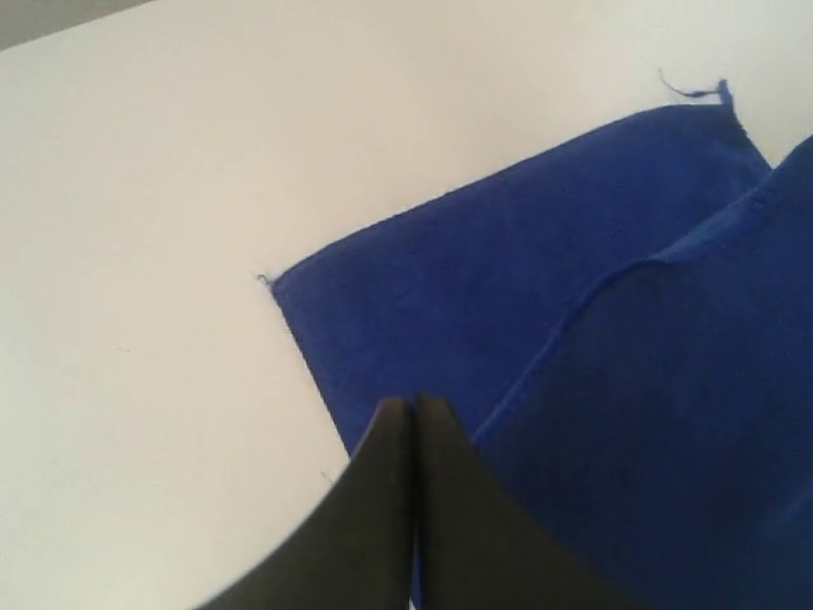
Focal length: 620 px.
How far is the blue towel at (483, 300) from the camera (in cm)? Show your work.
Real size: about 28.4 cm
Endpoints: (315, 379), (767, 168)
Size in the image = sqrt((767 - 315)^2 + (379 - 168)^2) = 499 px
Distance from the camera = focal length * real size / size in the image = 620 * 28.4 / 499 = 35.3 cm
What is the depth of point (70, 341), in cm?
34.0
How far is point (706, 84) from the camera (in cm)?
40.6
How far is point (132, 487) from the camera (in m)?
0.307
